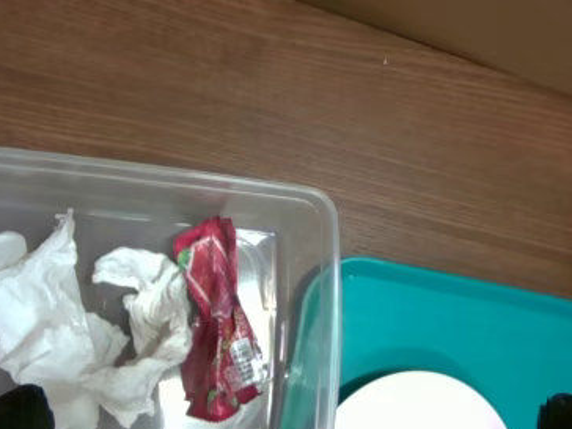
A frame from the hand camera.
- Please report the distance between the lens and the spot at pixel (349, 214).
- 17.0 inches
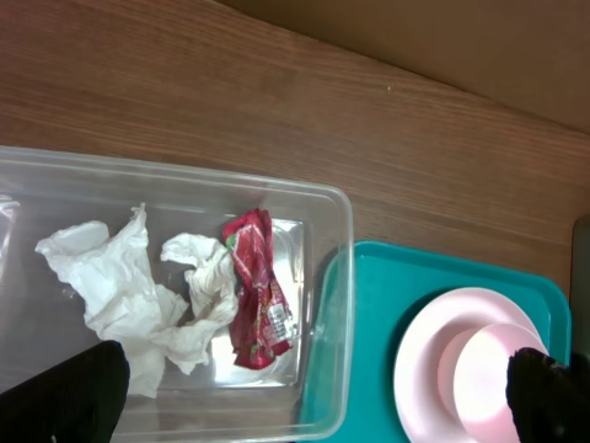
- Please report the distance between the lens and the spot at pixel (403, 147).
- 17.7 inches
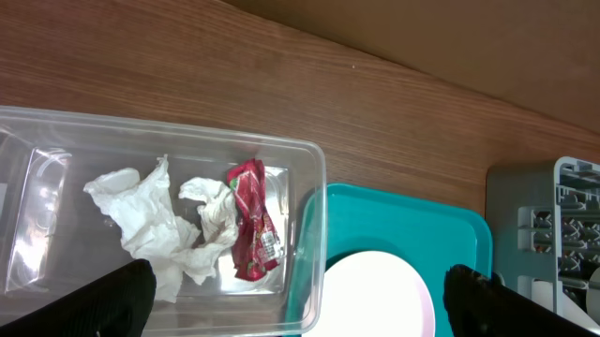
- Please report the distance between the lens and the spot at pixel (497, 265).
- 18.0 inches
